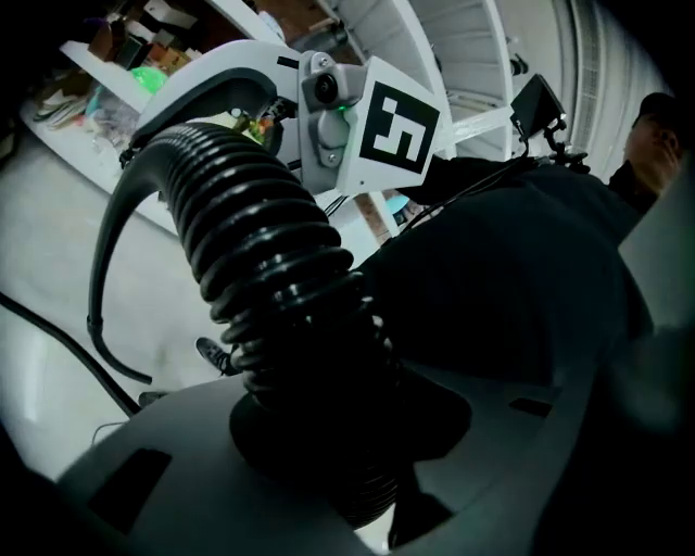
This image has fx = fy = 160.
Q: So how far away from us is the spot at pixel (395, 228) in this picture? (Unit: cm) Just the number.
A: 98.0
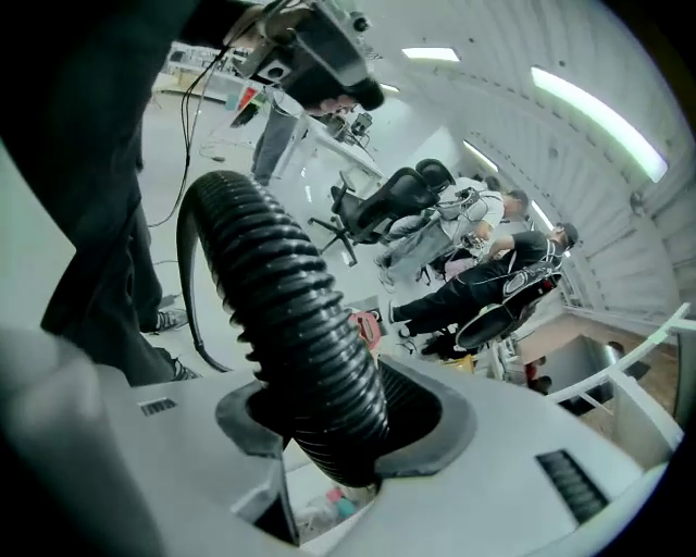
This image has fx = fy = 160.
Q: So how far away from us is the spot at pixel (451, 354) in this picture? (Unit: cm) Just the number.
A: 194.8
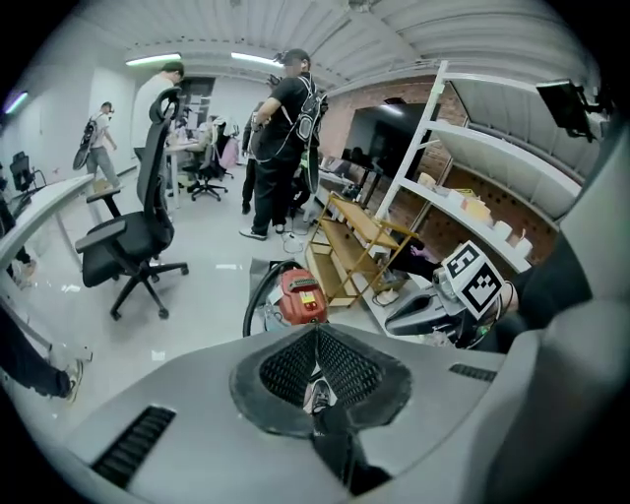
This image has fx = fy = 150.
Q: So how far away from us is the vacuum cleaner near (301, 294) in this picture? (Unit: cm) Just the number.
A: 65.6
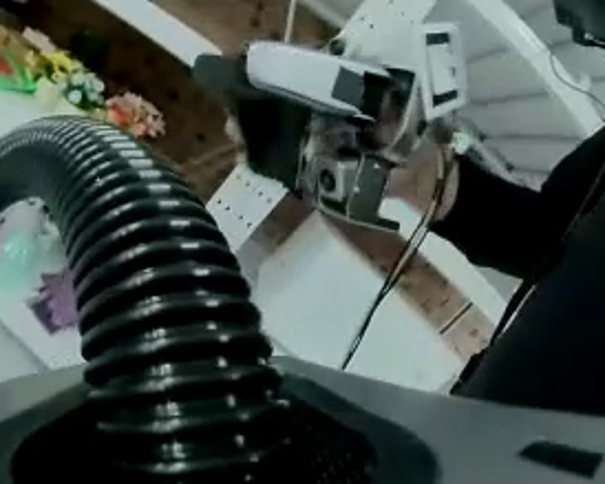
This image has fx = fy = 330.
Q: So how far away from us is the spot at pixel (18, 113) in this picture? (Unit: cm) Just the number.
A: 66.8
